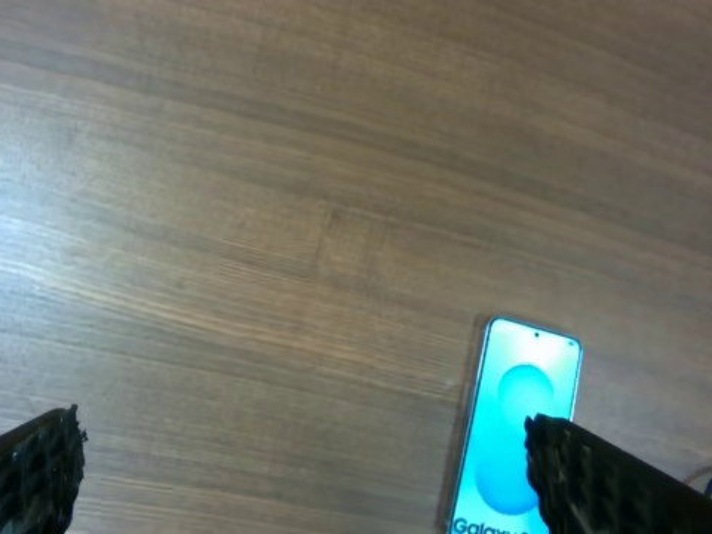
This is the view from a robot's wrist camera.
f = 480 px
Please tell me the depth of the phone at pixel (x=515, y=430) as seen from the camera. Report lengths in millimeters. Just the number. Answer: 322
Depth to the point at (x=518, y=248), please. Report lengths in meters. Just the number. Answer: 0.350
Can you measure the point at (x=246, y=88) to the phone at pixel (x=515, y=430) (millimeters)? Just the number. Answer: 286
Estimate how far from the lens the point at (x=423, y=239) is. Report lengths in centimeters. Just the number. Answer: 33.2
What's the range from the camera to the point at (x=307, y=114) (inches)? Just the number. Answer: 12.7
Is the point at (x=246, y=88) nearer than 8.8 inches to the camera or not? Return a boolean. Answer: False
